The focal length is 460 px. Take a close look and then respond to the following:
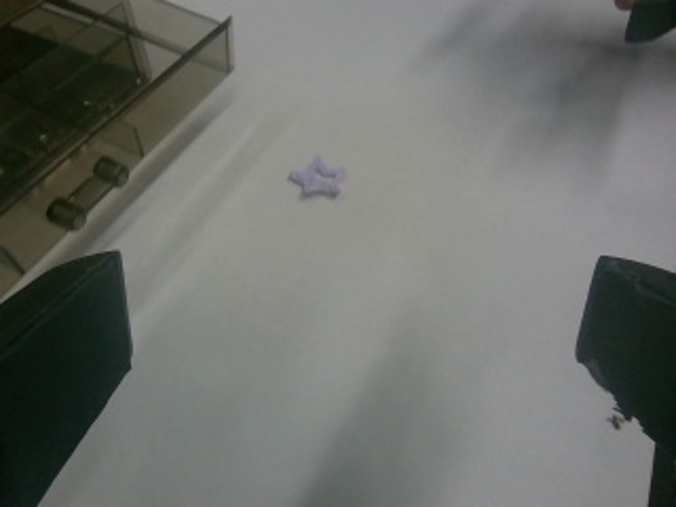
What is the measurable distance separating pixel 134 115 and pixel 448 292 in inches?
6.23

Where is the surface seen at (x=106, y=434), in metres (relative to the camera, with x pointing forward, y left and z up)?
(0.167, 0.087, -0.068)

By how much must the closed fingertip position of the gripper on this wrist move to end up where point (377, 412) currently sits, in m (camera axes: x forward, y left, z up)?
(0.068, -0.012, -0.055)

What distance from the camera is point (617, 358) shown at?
80mm

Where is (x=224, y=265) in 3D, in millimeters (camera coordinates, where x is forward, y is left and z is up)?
(213, 53, -5)

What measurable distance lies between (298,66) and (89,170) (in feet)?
0.575

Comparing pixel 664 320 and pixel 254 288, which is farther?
pixel 254 288

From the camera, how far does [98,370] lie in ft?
0.242

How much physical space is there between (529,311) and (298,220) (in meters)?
0.116

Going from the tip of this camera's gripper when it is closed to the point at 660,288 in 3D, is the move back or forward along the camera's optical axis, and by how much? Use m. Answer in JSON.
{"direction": "back", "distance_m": 0.039}

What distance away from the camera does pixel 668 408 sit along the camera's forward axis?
0.233 feet

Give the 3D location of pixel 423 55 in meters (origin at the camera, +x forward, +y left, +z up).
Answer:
(0.321, -0.059, 0.137)

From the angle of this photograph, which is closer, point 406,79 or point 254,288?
point 254,288

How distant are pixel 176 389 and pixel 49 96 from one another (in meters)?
0.163

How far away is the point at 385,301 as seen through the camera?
0.689 ft

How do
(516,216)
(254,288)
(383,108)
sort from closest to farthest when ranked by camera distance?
(254,288) < (516,216) < (383,108)

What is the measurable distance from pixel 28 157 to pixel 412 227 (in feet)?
0.655

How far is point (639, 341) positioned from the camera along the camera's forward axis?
0.249ft

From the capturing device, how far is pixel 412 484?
0.168 m

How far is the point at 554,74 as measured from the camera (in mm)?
320

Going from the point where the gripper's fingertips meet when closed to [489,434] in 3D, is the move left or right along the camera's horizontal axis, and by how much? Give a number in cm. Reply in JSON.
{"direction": "right", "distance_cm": 5.6}

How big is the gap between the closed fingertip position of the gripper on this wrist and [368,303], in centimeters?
9.7

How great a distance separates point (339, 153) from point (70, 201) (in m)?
0.143

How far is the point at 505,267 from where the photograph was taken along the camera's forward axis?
22.6 centimetres

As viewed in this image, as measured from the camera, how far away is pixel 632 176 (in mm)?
270

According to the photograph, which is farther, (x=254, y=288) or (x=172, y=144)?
(x=172, y=144)

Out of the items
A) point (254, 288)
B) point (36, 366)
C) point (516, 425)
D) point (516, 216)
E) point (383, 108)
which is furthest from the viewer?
point (383, 108)
